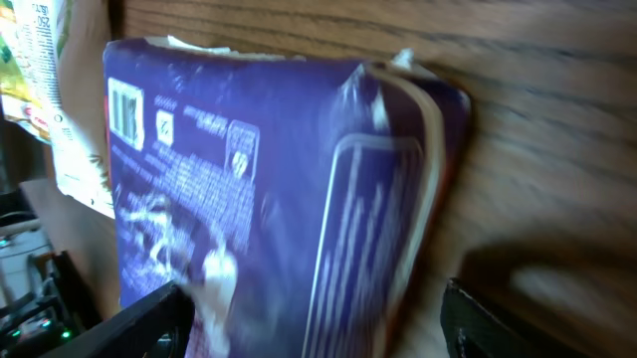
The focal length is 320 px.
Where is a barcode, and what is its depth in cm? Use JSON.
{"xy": [124, 93], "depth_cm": 10.7}
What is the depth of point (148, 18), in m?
0.194
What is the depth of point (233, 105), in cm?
7.8
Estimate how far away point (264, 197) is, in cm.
7.5
